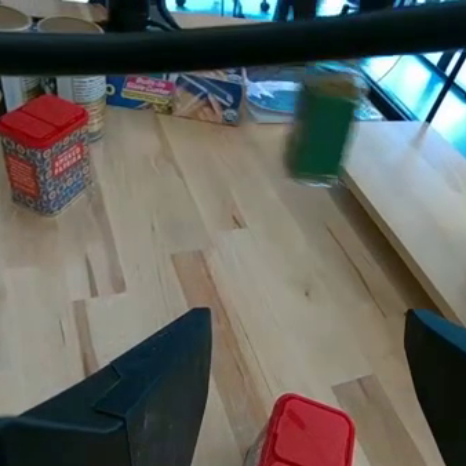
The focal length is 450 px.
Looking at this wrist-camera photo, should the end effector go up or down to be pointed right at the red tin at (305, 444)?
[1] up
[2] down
2

